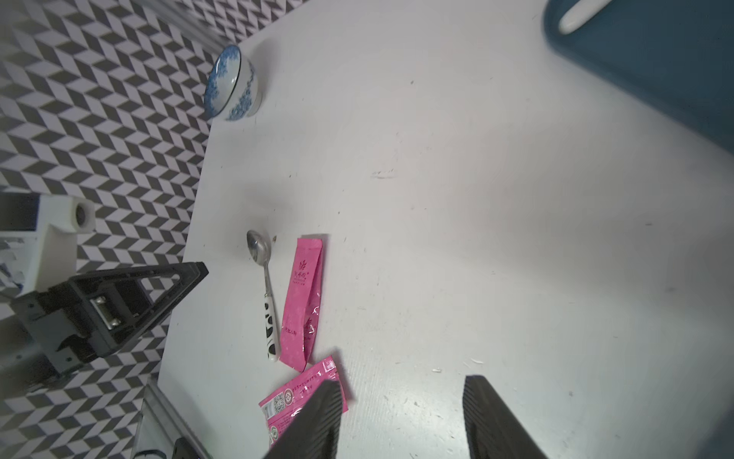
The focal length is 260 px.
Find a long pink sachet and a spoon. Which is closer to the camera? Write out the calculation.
Long pink sachet: pixel (299, 327), depth ~ 29.4 cm
Spoon: pixel (258, 246), depth ~ 37.0 cm
Compare the depths: 29.4 < 37.0
Closer: long pink sachet
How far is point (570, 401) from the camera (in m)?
0.165
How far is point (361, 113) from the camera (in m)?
0.306
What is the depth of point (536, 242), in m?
0.188
